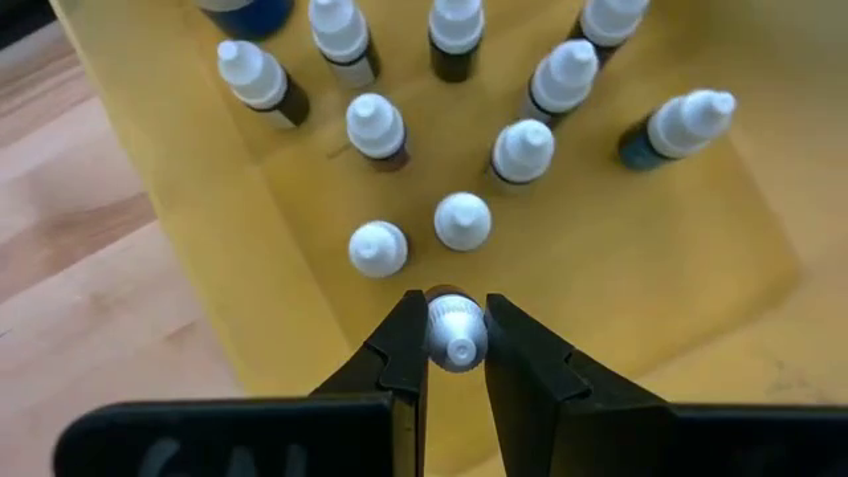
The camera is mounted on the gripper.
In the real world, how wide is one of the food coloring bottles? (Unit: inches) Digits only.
0.7
